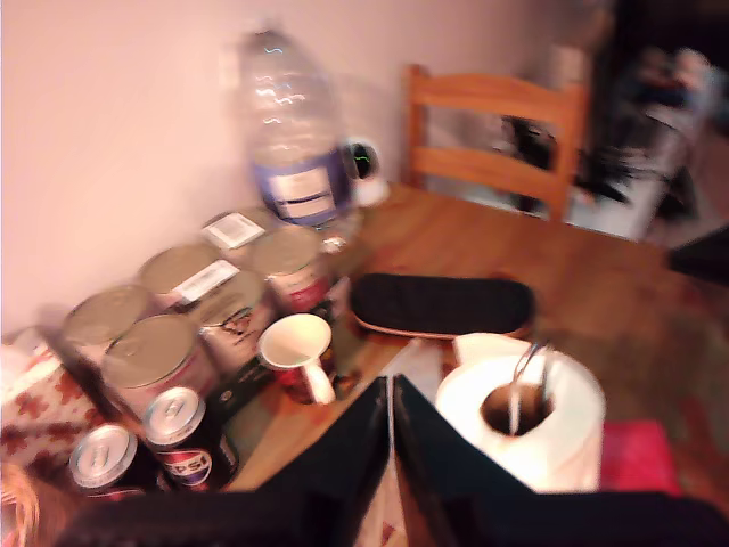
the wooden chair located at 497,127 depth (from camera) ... 149.7 centimetres
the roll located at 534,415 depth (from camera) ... 32.7 centimetres
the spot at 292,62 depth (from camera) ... 68.3 centimetres
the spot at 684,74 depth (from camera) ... 187.7 centimetres
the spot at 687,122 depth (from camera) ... 169.6 centimetres
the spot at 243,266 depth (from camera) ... 66.1 centimetres
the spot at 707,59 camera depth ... 198.0 centimetres
